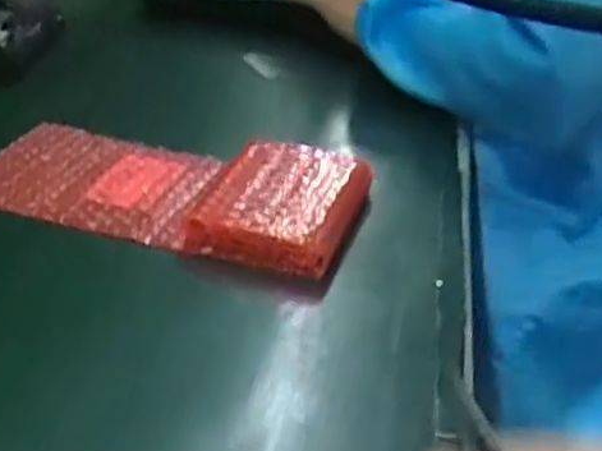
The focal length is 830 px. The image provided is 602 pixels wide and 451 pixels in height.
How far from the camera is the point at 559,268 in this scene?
0.773 m

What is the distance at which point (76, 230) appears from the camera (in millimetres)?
536

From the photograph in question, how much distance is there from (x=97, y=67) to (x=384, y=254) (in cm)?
50.0

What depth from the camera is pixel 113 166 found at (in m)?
0.604

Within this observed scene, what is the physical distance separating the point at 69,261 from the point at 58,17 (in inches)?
15.96

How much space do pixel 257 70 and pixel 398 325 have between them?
410mm

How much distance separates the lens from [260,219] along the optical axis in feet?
1.694

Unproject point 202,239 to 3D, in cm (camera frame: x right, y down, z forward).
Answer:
(-6.2, 0.9, 51.9)

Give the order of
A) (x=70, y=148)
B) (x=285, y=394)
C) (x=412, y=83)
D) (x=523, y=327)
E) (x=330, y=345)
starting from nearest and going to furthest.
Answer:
(x=285, y=394) → (x=330, y=345) → (x=70, y=148) → (x=412, y=83) → (x=523, y=327)

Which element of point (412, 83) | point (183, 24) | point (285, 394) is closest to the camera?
point (285, 394)

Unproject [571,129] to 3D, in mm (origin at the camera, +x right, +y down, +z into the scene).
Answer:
(230, -81, 709)

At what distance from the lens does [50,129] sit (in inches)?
25.93

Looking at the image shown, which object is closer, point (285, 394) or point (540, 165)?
point (285, 394)

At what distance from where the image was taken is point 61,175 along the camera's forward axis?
590 mm

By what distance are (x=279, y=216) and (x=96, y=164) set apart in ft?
0.549

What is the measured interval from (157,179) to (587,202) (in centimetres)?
41.6

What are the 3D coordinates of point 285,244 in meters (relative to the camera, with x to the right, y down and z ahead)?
(-0.009, 0.012, 0.504)

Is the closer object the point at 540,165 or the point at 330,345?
the point at 330,345

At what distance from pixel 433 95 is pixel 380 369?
13.17 inches

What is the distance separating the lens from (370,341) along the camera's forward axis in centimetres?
46.4

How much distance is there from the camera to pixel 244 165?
0.577 metres

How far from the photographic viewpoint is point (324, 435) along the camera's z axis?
394mm

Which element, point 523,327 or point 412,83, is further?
point 523,327
